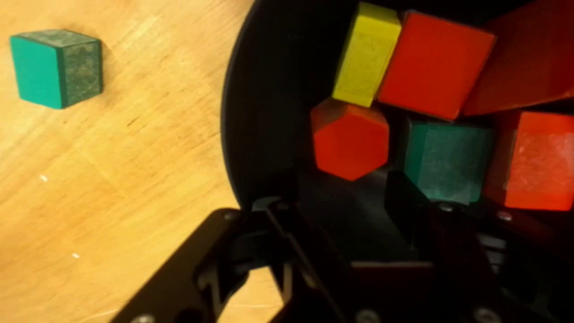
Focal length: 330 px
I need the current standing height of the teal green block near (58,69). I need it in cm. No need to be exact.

3

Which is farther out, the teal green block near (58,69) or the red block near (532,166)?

teal green block

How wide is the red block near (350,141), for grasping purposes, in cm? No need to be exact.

3

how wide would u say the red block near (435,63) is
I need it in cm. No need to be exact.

3

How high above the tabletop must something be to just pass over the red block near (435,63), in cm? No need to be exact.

4

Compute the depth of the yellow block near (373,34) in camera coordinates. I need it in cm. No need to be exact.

13

